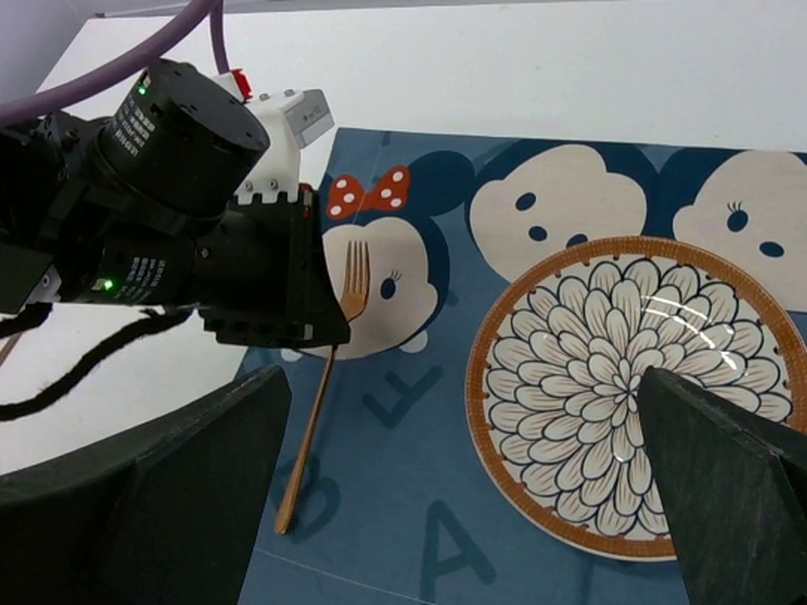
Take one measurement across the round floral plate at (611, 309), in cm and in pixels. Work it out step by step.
True span ≈ 20.3 cm
Opposite edges: (505, 495), (754, 280)
Span in the image = √((754 - 505)² + (495 - 280)²) = 329 px
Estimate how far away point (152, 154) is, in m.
0.23
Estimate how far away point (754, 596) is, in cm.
8.9
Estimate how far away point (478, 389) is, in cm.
38.2
